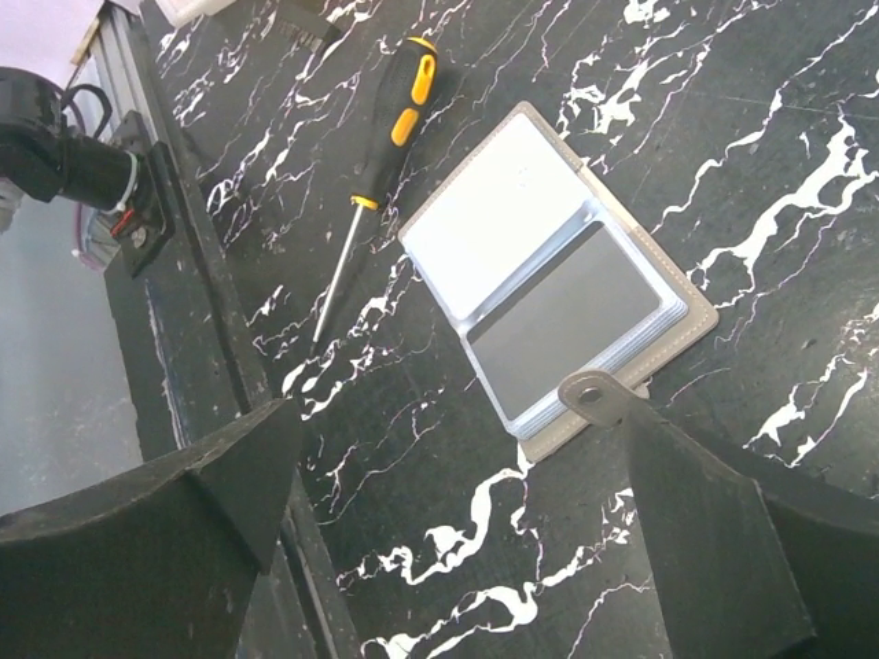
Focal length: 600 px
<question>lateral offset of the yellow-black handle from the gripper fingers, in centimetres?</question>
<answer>left 2.9 centimetres</answer>
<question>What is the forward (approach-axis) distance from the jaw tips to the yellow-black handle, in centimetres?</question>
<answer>25.4 centimetres</answer>
